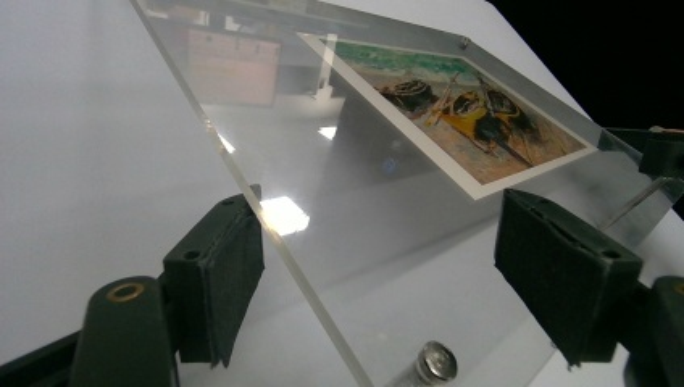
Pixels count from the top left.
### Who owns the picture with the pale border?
Can't tell from the photo.

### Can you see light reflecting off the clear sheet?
Yes, bright reflections show on the clear sheet.

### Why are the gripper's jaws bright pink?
The gripper's jaws are actually black or very dark, not bright pink.

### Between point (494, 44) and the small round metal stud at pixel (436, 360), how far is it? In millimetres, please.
471 millimetres

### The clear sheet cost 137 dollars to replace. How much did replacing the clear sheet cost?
137 dollars

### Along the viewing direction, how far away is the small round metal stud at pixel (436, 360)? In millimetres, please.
67 millimetres

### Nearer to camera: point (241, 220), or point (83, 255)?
point (241, 220)

